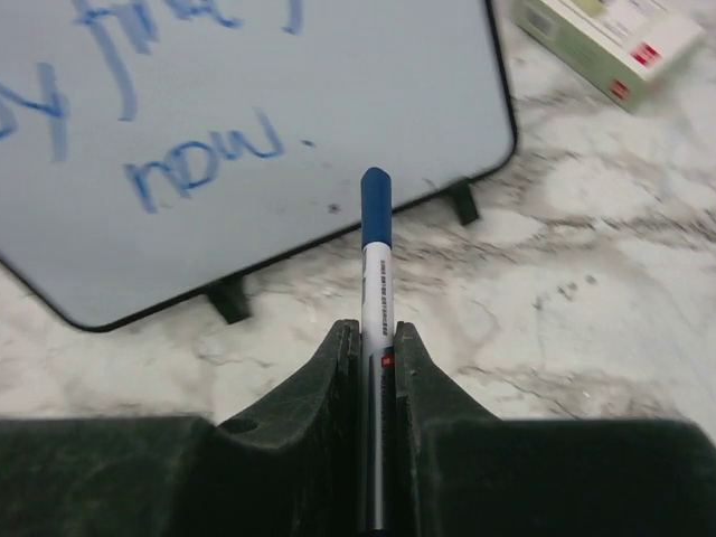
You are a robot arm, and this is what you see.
<question>Please estimate how far the spot at (101, 44) lies from the spot at (264, 357). Measure in centimetres.</question>
<answer>Approximately 18.9 cm</answer>
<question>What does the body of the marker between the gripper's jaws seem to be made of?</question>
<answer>Probably plastic</answer>
<question>Depth reading at the spot at (126, 90)? Measure in centimetres.</question>
<answer>Approximately 23.9 cm</answer>
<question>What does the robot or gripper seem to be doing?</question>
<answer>It seems to be holding a marker near a whiteboard, perhaps to write on it.</answer>
<question>What is the Euclidean distance between the spot at (126, 90) and the pen located at (374, 241)? Measure in centimetres.</question>
<answer>Approximately 15.3 cm</answer>
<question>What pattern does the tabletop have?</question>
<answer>It has a marble-like pattern of grey and brownish veins on a pale background.</answer>
